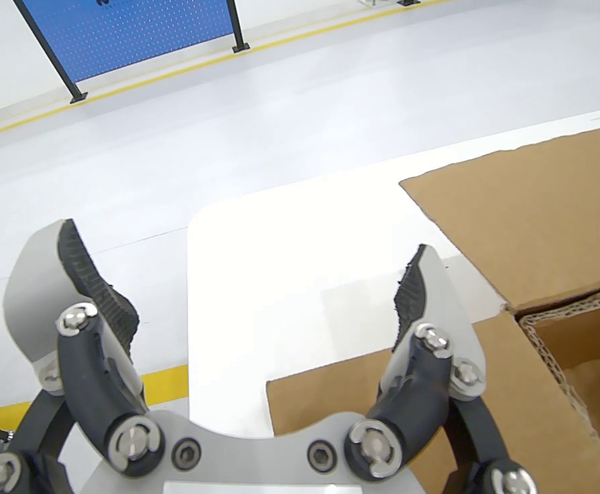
If you stretched a string from point x=158, y=8 straight to point x=14, y=201, how long would it be (metres)? approx 1.65 metres
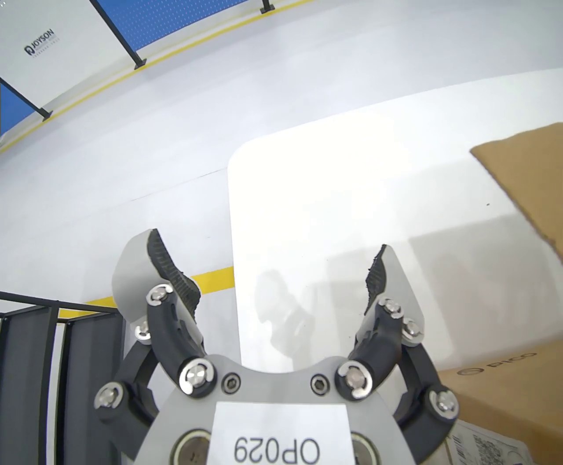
If you stretched a string from point x=461, y=289 straight to point x=250, y=111, how long would it be (metres)? approx 1.46 metres
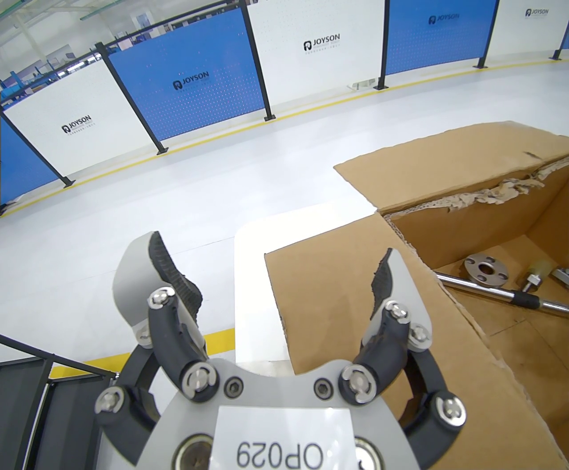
If you stretched a string from point x=451, y=209 straight to point x=422, y=85, how long would it be (metres)? approx 3.20 metres
